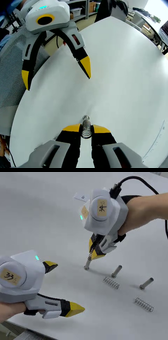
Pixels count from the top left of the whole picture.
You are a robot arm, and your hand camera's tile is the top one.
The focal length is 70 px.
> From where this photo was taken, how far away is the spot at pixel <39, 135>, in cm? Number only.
16.2
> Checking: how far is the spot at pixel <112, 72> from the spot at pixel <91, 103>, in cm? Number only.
11.5
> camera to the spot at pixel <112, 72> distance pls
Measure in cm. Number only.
21.5
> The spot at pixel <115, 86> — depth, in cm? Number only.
20.3
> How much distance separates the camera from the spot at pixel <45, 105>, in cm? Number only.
18.9
